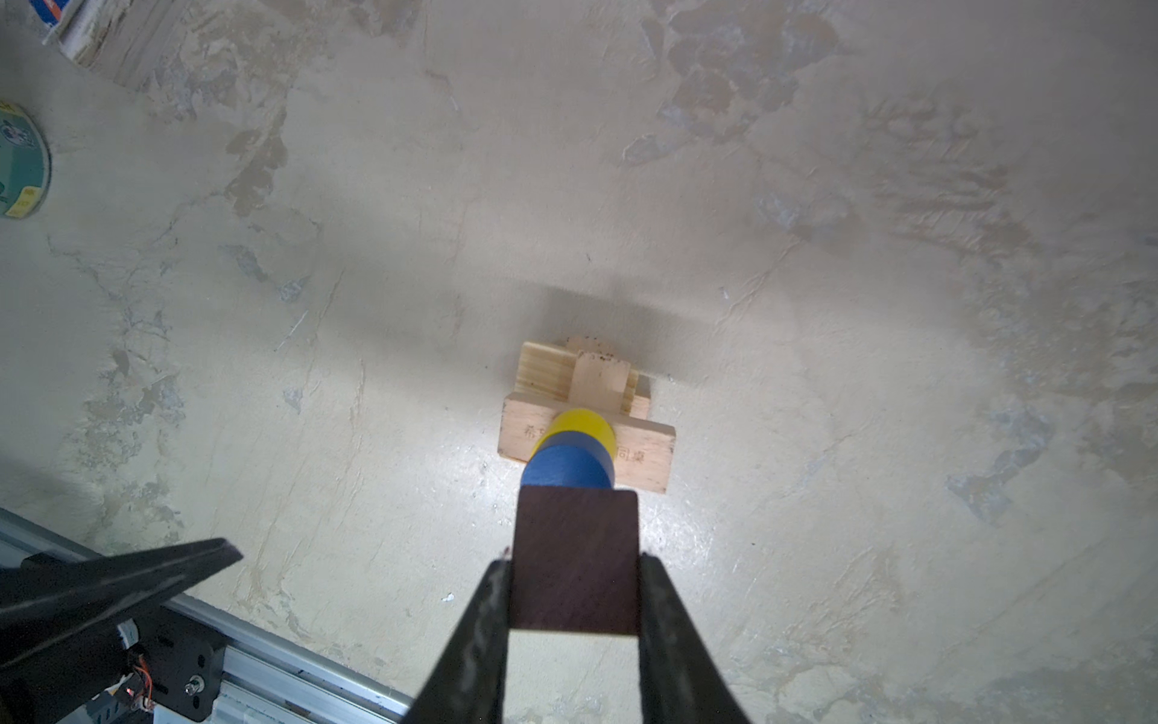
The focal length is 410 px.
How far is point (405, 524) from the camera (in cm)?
27.9
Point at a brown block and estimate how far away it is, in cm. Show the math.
Pixel: (576, 526)
Endpoints: (512, 557), (637, 563)
Apparent span = √((637 - 512)² + (563 - 557)²) = 125 px
Real span ≈ 2.8 cm
Distance = focal length × real span / apparent span = 410 × 2.8 / 125 = 9.2 cm
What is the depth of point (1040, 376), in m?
0.202
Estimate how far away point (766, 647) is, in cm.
24.1
